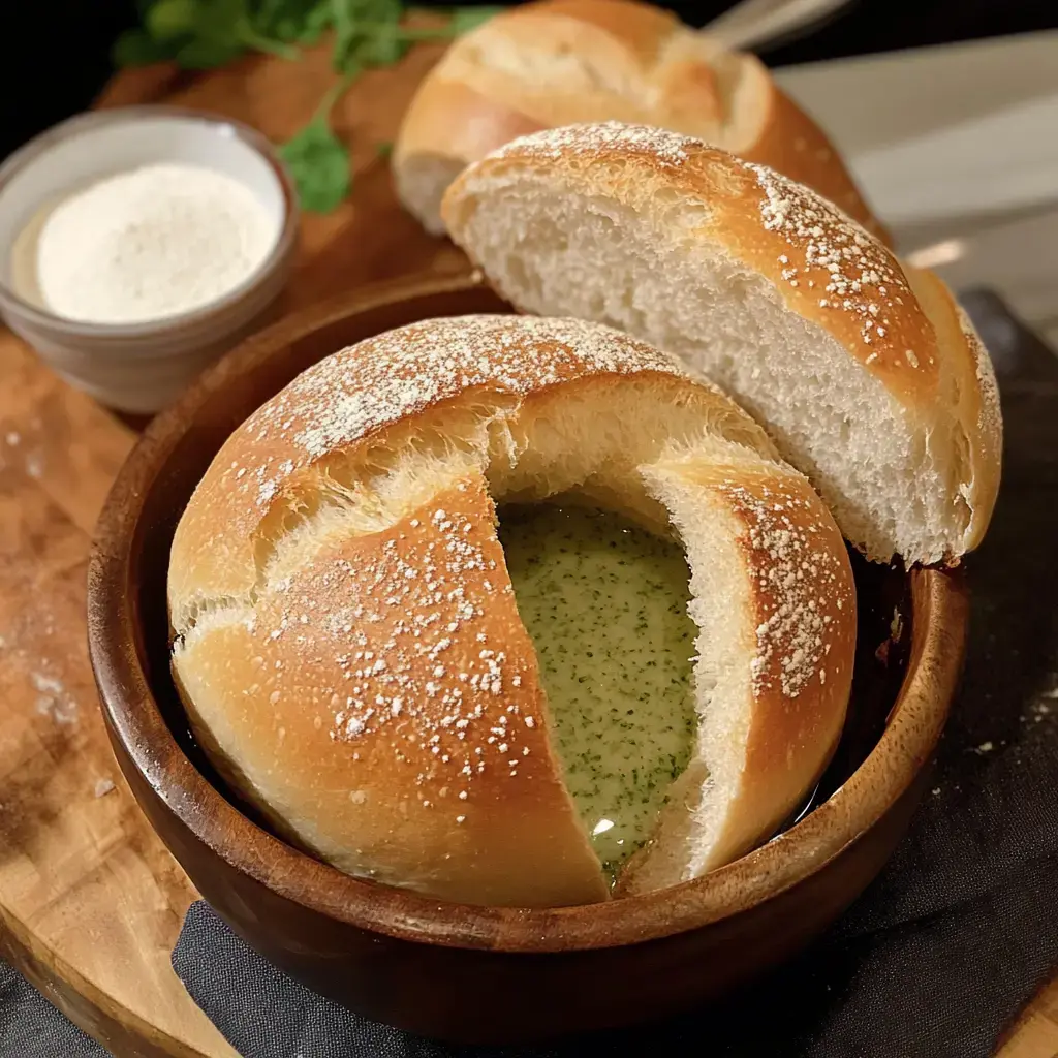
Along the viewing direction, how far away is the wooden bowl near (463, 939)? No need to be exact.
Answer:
33 centimetres
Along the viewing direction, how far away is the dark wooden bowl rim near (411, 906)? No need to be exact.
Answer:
33 centimetres
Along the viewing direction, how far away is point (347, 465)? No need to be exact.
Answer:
36 centimetres
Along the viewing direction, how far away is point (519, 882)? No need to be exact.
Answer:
34 centimetres
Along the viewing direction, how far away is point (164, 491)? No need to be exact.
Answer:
41 centimetres
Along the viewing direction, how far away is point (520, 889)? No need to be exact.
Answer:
34 centimetres
